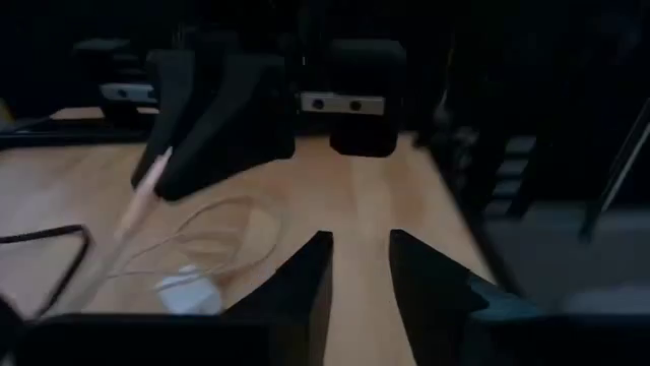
Input: quick check: the spot at pixel (435, 341) or the spot at pixel (339, 162) closer to cam? Reply in plain English.
Output: The spot at pixel (435, 341), I think.
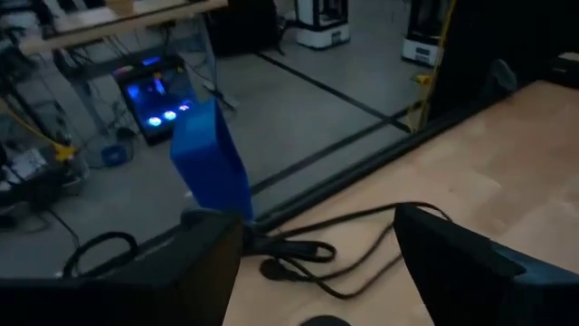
Input: quick check: the spot at pixel (310, 181) or the spot at pixel (285, 74) closer to cam? Reply in plain English.
Output: The spot at pixel (310, 181), I think.
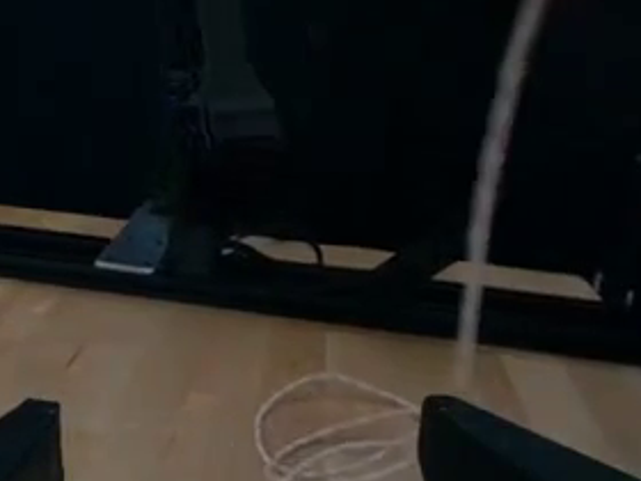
Input: quick check: the spot at pixel (605, 413) or the spot at pixel (564, 351) closer to cam? Reply in plain English.
Output: The spot at pixel (605, 413), I think.
